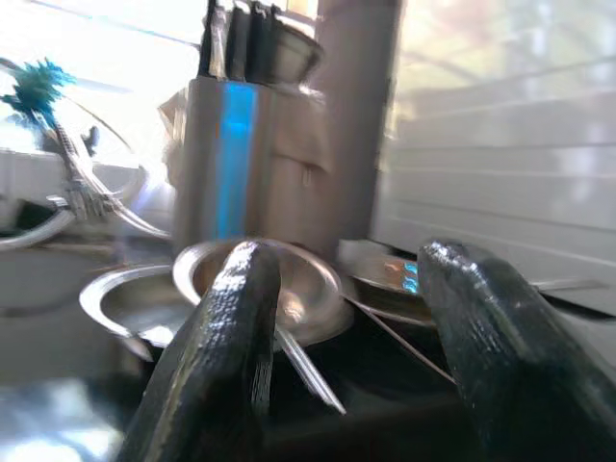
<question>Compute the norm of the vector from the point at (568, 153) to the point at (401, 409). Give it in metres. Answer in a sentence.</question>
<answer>As the crow flies, the point at (568, 153) to the point at (401, 409) is 0.343 m.</answer>
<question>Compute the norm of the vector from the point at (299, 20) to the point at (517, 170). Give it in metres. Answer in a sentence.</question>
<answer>As the crow flies, the point at (299, 20) to the point at (517, 170) is 0.544 m.</answer>
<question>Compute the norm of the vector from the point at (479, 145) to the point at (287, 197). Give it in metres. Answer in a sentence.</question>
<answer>As the crow flies, the point at (479, 145) to the point at (287, 197) is 0.293 m.</answer>
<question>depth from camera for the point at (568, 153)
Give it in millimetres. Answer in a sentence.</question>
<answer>The depth of the point at (568, 153) is 417 mm.</answer>
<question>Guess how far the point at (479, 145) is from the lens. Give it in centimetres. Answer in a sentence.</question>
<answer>Along the camera's viewing axis, the point at (479, 145) is 51.9 cm out.</answer>
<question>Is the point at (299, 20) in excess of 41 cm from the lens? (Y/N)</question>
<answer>Y</answer>
